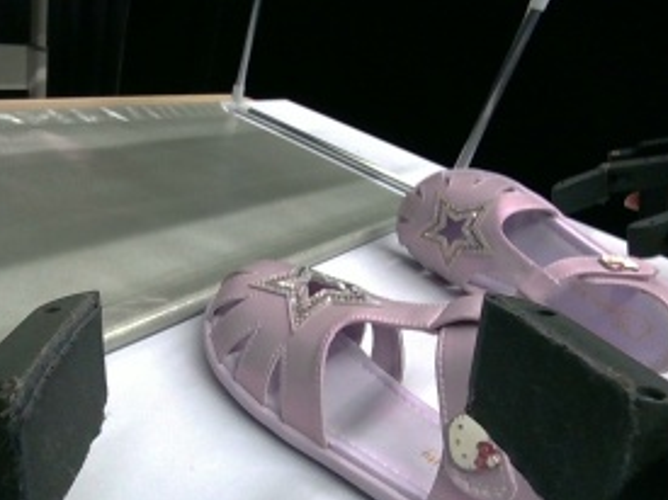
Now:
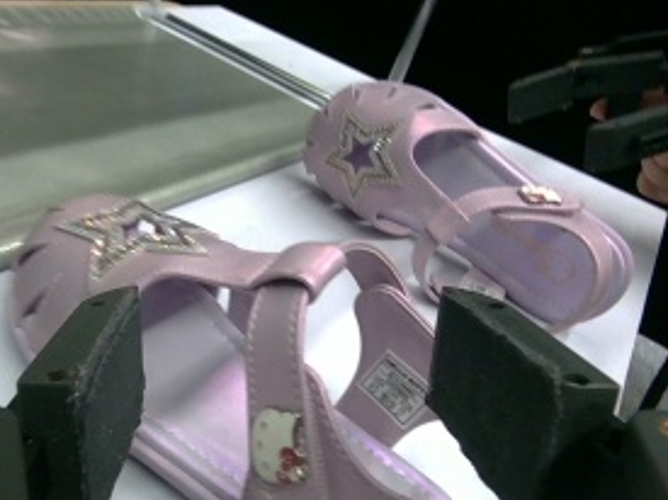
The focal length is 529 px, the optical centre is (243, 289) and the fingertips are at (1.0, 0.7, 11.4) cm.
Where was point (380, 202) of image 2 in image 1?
[473, 269]
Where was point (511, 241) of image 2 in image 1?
[589, 303]
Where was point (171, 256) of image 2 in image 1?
[352, 306]
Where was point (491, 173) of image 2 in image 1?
[568, 245]
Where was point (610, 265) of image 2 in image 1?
out of view
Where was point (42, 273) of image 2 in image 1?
[246, 320]
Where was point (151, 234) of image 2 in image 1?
[332, 290]
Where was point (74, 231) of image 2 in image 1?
[268, 289]
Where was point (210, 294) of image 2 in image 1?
[354, 342]
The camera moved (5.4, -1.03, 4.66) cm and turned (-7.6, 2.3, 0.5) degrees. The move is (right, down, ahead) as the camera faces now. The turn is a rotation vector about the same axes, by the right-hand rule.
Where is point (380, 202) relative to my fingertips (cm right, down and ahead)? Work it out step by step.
Match in image 1: (473, 269)
Lens distortion: small
Corrected for the turn = (473, 269) rotated by (7.6, -2.3, -0.5) degrees = (451, 197)
Disparity in x = 451 - 380 = 71 px
Pixels from centre = 451 - 243 = 208 px
Depth = (focal length × move right - pixels from centre × move ahead) / disparity = (529 × 5.4 - 208 × 4.66) / 71 = (2856.6 - 969.28) / 71 = 1887.32 / 71 = 26.6 cm
Right of the camera = (x - centre x) × depth / focal length = (380 - 243) × 26.6 / 529 = 6.9 cm
Down from the camera = (y - centre y) × depth / focal length = (202 - 289) × 26.6 / 529 = -4.4 cm
Offset = (right, down, depth) - fingertips = (6.9, -4.4, 26.6) - (1.0, 0.7, 11.4) = (5.9, -5.1, 15.2) cm
Would the fingertips close on that exact spot? no
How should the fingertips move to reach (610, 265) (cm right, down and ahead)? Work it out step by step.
Match in image 1: out of view, so can't triangulate
Estimated depth ≈ 21.7 cm
Right of the camera = (x - centre x) × depth / focal length = (610 - 243) × 21.7 / 529 = 15.1 cm
Down from the camera = (y - centre y) × depth / focal length = (265 - 289) × 21.7 / 529 = -1.0 cm
Offset = (right, down, depth) - fingertips = (15.1, -1.0, 21.7) - (1.0, 0.7, 11.4) = (14.1, -1.7, 10.3) cm
Would the fingertips close on that exact spot? no
